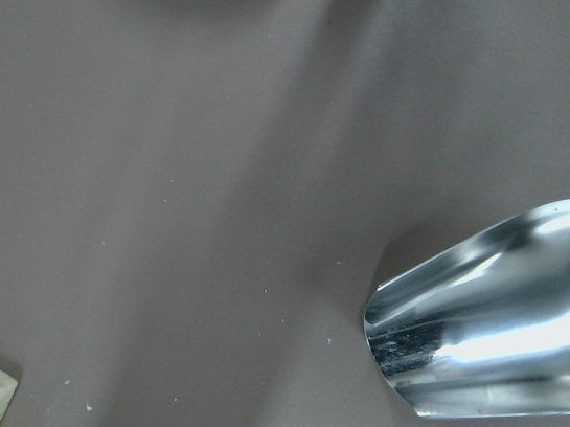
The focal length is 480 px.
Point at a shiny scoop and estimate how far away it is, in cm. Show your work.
Pixel: (470, 331)
Edges: (470, 238), (470, 417)
Size in pixels = 417 - 238 = 179 px
Physical size ~ 9.0 cm
Distance = focal length * physical size / size in pixels = 480 * 9.0 / 179 = 24.1 cm
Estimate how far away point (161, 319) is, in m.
0.278
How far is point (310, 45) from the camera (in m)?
0.276
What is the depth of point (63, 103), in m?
0.292
